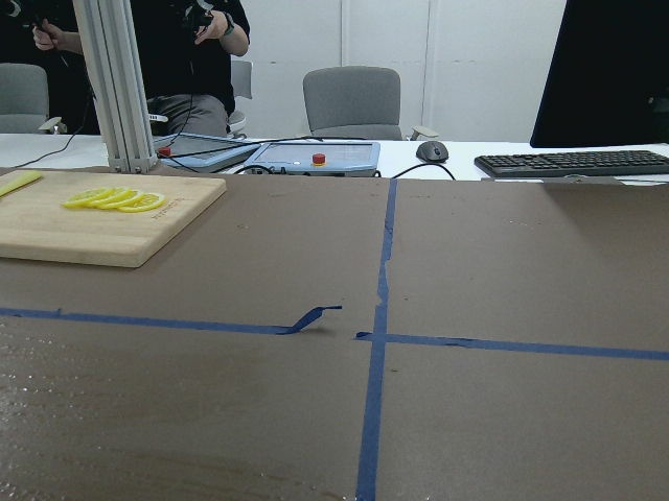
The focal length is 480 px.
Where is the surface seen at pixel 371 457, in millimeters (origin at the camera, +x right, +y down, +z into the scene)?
(20, 117, 270)

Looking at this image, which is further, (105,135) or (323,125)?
(323,125)

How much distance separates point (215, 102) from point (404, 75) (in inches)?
46.35

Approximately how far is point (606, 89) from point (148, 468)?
0.758 meters

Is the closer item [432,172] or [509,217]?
[509,217]

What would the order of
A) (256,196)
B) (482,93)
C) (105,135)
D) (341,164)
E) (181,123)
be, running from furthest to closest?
1. (482,93)
2. (181,123)
3. (341,164)
4. (105,135)
5. (256,196)

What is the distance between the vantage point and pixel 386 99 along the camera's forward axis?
2127 millimetres

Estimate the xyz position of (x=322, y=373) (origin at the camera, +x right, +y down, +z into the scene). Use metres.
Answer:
(-0.009, 0.086, 0.334)

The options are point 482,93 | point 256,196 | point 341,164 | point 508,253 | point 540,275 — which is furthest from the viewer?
point 482,93

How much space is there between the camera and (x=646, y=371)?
0.333 meters

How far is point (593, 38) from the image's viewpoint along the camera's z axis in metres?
0.665

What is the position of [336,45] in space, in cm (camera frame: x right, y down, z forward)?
(0.2, -102.1, 242.1)

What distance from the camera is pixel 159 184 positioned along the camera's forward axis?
0.651 metres

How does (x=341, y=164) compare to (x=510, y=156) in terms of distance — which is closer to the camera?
(x=341, y=164)

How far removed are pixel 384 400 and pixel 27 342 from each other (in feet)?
0.897

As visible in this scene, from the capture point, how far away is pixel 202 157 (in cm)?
112.0

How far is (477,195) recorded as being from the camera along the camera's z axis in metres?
0.658

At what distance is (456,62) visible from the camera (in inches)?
94.40

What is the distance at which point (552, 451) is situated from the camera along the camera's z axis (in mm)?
273

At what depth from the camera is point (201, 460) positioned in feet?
0.882

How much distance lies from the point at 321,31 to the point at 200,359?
2.359m

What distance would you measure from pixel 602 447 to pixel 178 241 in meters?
0.432

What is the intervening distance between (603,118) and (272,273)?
0.584 metres
